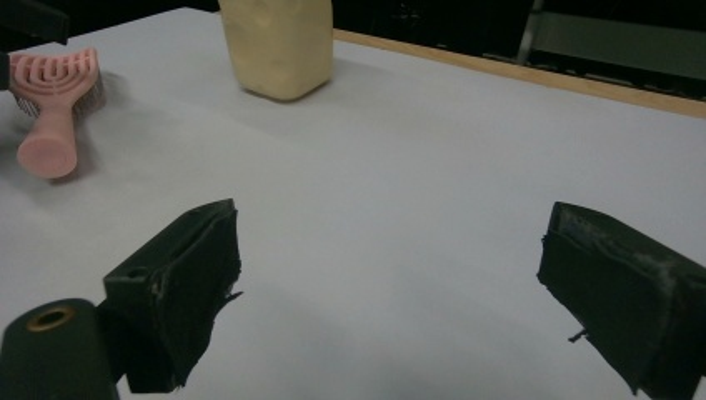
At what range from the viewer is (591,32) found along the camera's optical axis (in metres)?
1.37

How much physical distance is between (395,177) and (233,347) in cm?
15.4

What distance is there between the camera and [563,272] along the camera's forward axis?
0.08 m

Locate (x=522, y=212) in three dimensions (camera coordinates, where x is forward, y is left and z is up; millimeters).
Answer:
(234, -110, -8)

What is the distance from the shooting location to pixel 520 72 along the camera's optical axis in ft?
1.46

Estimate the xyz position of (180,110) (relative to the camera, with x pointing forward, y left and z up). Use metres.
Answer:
(0.343, 0.163, 0.084)

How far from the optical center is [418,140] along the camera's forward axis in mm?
300

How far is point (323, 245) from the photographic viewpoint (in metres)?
0.21

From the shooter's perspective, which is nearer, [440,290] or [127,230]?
[440,290]

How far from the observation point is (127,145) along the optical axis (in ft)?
0.97

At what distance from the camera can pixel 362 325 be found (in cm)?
17.6

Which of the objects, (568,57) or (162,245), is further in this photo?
(568,57)

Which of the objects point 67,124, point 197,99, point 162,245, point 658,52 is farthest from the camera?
point 658,52

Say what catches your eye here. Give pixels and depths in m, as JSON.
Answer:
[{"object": "hairbrush", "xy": [52, 102], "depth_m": 0.301}, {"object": "cup", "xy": [278, 45], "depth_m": 0.310}]

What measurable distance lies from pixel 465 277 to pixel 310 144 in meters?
0.16

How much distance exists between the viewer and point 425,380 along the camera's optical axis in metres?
0.16

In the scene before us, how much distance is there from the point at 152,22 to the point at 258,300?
1.851 feet

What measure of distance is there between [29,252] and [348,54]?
369mm
